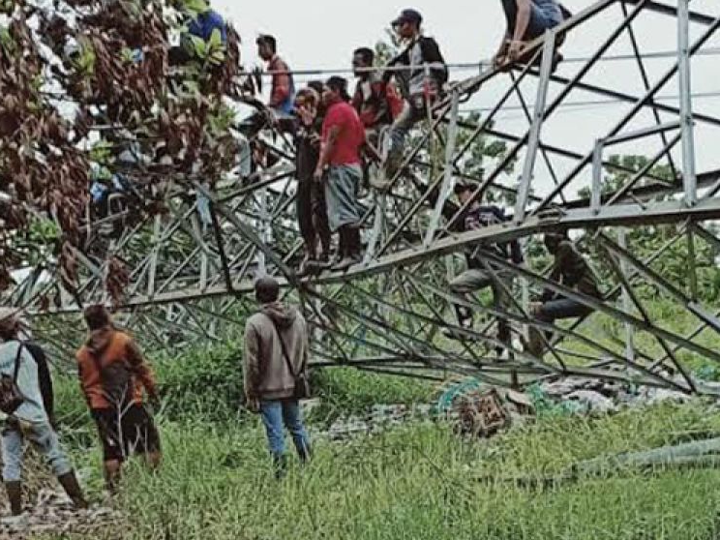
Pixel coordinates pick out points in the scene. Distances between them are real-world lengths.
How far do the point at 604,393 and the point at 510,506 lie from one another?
7.97m

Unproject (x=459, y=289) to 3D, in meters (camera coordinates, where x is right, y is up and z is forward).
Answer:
(0.83, -0.16, 9.78)

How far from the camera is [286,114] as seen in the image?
1128 cm

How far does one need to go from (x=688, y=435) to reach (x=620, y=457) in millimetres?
1150

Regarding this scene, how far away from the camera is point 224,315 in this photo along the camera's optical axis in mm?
14856

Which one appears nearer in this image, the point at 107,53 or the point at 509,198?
the point at 107,53

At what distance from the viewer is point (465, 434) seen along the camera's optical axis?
10.8m

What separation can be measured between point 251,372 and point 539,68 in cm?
302

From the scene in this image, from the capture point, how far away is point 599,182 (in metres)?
6.79

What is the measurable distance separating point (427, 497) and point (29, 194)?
10.0 ft

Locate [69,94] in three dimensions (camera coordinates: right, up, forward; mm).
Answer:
(-1046, 632, 4269)

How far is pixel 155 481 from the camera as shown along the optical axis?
7.44 metres

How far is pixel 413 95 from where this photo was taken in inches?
388

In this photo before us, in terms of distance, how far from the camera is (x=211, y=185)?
5541 millimetres

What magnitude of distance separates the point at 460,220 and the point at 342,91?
1.45 m

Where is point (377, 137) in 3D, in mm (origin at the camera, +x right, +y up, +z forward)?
(161, 1184, 10569)

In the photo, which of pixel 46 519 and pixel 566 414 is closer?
pixel 46 519

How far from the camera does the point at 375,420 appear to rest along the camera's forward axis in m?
12.7

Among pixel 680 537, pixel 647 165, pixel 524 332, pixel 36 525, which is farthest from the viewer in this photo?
pixel 524 332

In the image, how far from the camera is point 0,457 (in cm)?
1063

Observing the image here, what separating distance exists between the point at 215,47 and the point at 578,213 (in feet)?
10.5

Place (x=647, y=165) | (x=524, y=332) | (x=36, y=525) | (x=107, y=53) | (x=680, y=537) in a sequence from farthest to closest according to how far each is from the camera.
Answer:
(x=524, y=332) → (x=36, y=525) → (x=647, y=165) → (x=680, y=537) → (x=107, y=53)

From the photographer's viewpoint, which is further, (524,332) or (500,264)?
(524,332)
